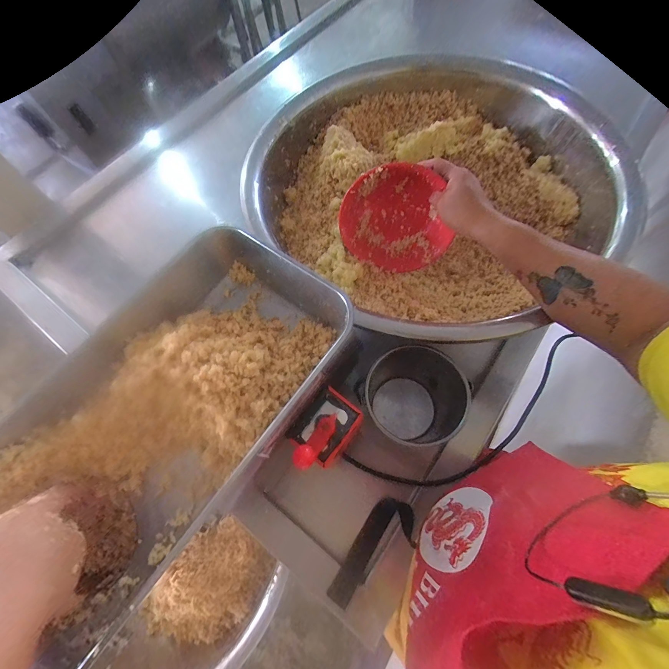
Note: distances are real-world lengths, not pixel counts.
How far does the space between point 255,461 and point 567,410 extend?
0.717 m

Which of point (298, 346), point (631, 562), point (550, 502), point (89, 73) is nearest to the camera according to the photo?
point (631, 562)

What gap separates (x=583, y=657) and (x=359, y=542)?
0.343 metres

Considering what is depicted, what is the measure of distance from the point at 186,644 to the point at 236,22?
2828 mm

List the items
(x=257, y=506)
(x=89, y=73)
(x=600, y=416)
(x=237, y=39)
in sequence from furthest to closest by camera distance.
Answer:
(x=237, y=39), (x=89, y=73), (x=600, y=416), (x=257, y=506)

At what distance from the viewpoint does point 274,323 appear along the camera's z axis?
34.8 centimetres

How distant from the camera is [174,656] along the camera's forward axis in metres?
0.650

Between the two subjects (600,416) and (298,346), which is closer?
(298,346)

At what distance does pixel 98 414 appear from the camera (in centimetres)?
29.3

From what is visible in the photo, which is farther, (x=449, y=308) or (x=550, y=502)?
(x=449, y=308)

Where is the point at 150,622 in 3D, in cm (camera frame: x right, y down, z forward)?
(-39.7, 62.2, 66.2)

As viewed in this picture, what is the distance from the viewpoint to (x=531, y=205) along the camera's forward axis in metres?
0.575

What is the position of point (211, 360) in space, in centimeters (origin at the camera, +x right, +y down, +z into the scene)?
(-11.7, 2.5, 29.2)

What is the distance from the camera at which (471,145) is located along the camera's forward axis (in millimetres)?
598

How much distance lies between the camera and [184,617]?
62.5cm

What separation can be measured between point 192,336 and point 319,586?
39.8cm

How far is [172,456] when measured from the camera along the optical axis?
0.307m

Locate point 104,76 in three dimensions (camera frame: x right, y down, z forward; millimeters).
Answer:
(-1172, -1313, 1562)

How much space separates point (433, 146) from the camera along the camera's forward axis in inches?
22.76

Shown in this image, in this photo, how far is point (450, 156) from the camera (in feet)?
1.938

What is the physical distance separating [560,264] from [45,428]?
1.854 feet

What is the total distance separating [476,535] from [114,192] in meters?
1.032

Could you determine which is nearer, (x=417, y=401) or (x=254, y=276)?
(x=254, y=276)
